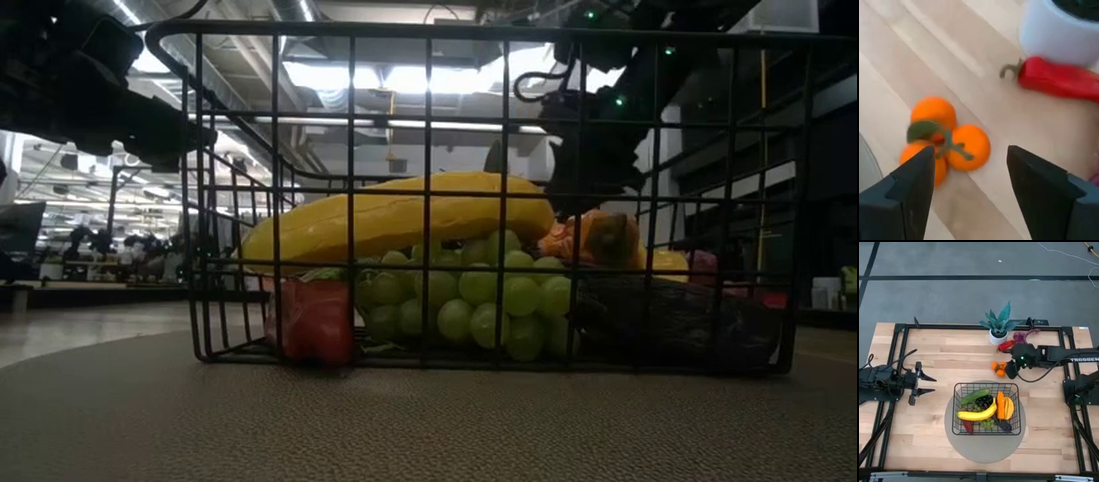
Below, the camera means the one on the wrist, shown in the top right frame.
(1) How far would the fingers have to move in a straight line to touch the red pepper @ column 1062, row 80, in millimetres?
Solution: 161 mm
